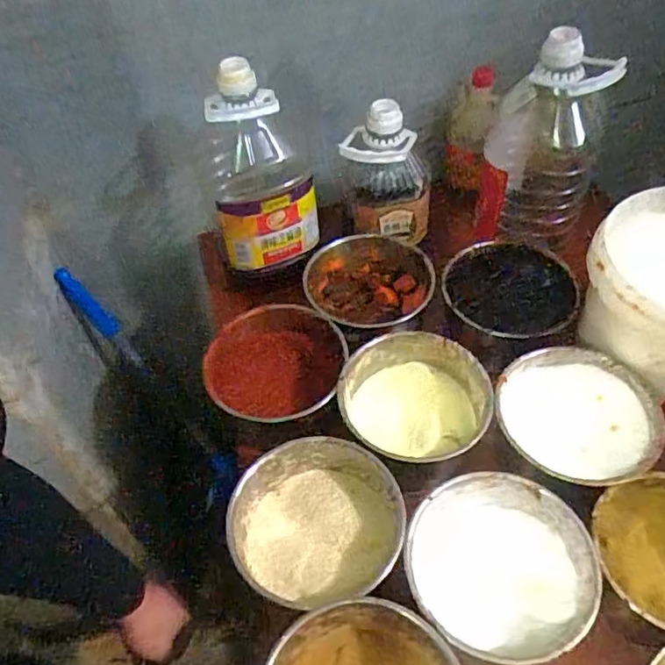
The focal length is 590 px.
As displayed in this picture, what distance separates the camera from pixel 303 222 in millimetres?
835

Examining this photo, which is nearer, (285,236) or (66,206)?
(285,236)

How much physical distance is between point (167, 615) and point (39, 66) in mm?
710

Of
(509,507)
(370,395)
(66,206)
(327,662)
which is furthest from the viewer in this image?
(66,206)

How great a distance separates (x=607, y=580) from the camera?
0.544m

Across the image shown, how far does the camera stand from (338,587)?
0.582 m

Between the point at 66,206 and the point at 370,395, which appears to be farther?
the point at 66,206

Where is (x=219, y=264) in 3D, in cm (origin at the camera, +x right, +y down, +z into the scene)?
(-19.7, -11.9, 103.6)

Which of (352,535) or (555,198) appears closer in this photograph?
(352,535)

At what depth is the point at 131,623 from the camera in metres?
0.586

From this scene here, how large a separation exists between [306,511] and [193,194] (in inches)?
21.69

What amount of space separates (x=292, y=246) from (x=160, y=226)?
0.275 meters

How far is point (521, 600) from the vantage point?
572mm

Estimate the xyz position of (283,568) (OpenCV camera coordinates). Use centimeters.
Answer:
(-5.0, 24.3, 60.9)

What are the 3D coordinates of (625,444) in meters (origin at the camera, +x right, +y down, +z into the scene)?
(0.324, 0.124, 0.653)

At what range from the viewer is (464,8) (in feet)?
3.134

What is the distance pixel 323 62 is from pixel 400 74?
0.545 ft

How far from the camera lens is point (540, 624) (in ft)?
1.817

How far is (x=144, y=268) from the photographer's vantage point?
104.8 cm

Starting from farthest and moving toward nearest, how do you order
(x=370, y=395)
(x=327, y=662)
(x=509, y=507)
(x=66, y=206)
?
(x=66, y=206) > (x=370, y=395) > (x=509, y=507) > (x=327, y=662)

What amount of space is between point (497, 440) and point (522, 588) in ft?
0.576

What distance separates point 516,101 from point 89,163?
64.6cm

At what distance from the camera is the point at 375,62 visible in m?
1.037
